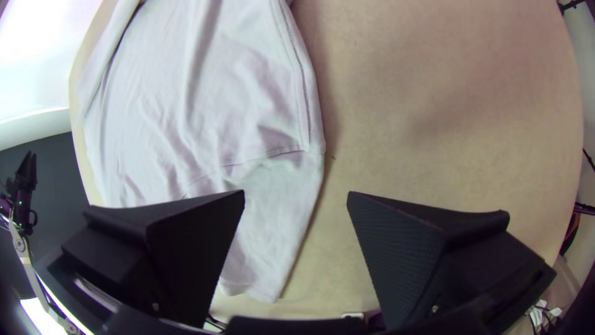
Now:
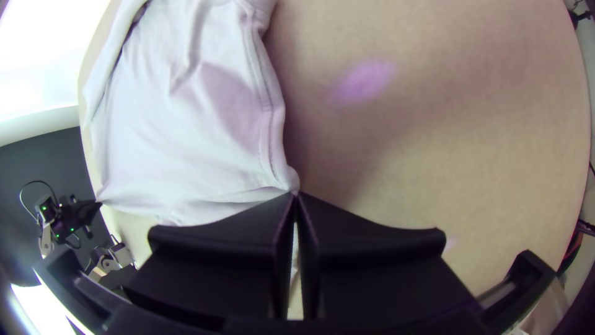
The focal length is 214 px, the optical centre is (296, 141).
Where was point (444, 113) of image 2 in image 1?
[463, 67]
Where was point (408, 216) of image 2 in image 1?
[444, 164]
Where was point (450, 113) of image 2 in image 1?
[468, 67]
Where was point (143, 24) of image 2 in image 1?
[150, 4]
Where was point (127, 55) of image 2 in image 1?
[131, 37]
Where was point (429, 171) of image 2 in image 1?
[458, 118]
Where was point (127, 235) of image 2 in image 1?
hidden
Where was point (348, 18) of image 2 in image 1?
out of view
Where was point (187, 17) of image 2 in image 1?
out of view
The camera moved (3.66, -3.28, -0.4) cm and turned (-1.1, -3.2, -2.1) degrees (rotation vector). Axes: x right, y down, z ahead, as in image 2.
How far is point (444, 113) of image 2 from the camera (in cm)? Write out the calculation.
Same point in image 1: (463, 67)
Lens distortion: too large to triangulate
Depth ≈ 10.5 cm
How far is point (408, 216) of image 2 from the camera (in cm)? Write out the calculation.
Same point in image 1: (444, 164)
Lens distortion: too large to triangulate
Depth ≈ 12.4 cm
